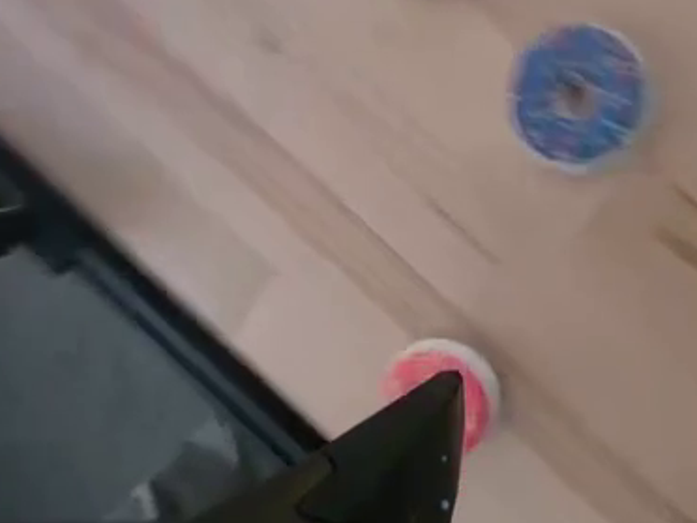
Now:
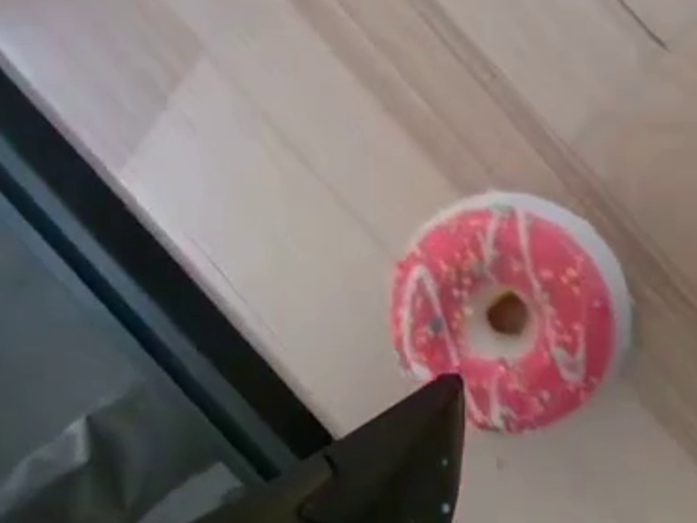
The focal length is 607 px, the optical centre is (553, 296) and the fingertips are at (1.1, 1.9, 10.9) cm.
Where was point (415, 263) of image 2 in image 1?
[392, 378]
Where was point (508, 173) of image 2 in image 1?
[436, 327]
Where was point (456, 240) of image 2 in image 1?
[412, 366]
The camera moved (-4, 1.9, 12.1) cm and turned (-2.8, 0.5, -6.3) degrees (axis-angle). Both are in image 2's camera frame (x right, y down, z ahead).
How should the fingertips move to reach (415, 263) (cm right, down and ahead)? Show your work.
In image 1: (392, 378)
Lens distortion: small
With the camera's turn undone = (392, 378) rotated by (2.8, -0.5, 6.3) degrees = (381, 330)
Disparity in y = 330 - 263 = 67 px
Pixels from centre = 330 - 296 = 34 px
Depth = (focal length * move down - pixels from centre * move ahead) / disparity = (607 * 1.9 - 34 * 12.1) / 67 = (1153.3 - 411.4) / 67 = 741.9 / 67 = 11.1 cm
Right of the camera = (x - centre x) * depth / focal length = (415 - 553) * 11.1 / 607 = -2.5 cm
Down from the camera = (y - centre y) * depth / focal length = (263 - 296) * 11.1 / 607 = -0.6 cm
Offset = (right, down, depth) - fingertips = (-2.5, -0.6, 11.1) - (1.1, 1.9, 10.9) = (-3.6, -2.5, 0.2) cm
Between the fingers? no
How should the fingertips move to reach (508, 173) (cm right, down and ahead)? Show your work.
In image 1: (436, 327)
Lens distortion: small
With the camera's turn undone = (436, 327) rotated by (2.8, -0.5, 6.3) degrees = (430, 284)
Disparity in y = 284 - 173 = 111 px
Pixels from centre = 284 - 296 = -12 px
Depth = (focal length * move down - pixels from centre * move ahead) / disparity = (607 * 1.9 - (-12) * 12.1) / 111 = (1153.3 - (-145.2)) / 111 = 1298.5 / 111 = 11.7 cm
Right of the camera = (x - centre x) * depth / focal length = (508 - 553) * 11.7 / 607 = -0.9 cm
Down from the camera = (y - centre y) * depth / focal length = (173 - 296) * 11.7 / 607 = -2.4 cm
Offset = (right, down, depth) - fingertips = (-0.9, -2.4, 11.7) - (1.1, 1.9, 10.9) = (-2.0, -4.3, 0.8) cm
Between the fingers? no
